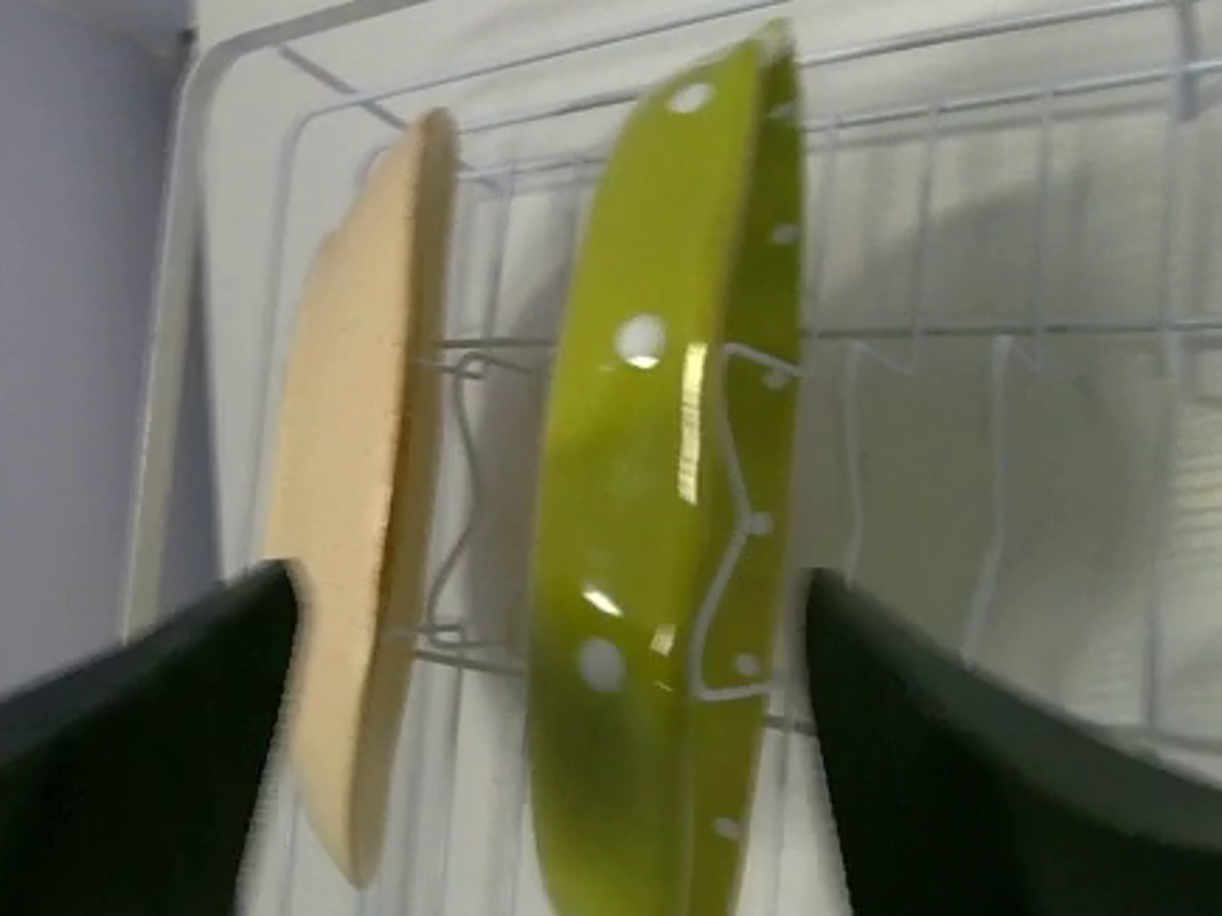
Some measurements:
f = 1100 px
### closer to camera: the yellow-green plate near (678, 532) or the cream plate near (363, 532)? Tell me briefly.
The yellow-green plate, by the look of it.

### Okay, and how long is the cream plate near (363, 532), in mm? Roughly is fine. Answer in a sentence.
It measures roughly 155 millimeters.

